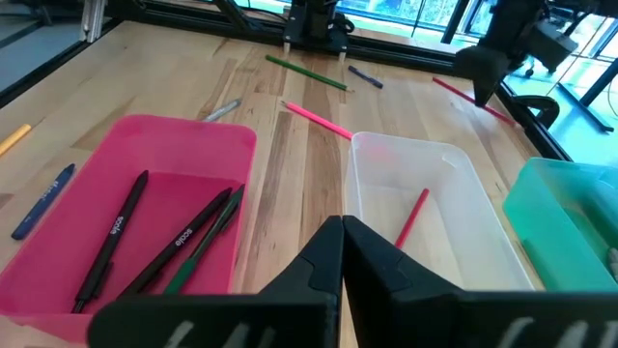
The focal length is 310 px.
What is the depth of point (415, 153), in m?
0.345
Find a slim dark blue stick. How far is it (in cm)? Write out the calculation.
Pixel: (26, 225)
Edge pixels: (15, 239), (74, 164)
Size in the image = sqrt((74 - 15)^2 + (239 - 164)^2) = 95 px
Real size ≈ 8.5 cm
Depth = focal length * real size / size in the image = 310 * 8.5 / 95 = 27.7 cm
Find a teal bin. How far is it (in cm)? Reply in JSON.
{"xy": [554, 217], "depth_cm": 30.3}
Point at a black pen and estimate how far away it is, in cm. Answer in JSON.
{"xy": [91, 289], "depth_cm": 23.0}
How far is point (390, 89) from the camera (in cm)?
55.6
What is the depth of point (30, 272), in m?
0.192
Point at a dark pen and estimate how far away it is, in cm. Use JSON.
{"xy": [224, 218], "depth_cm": 29.4}
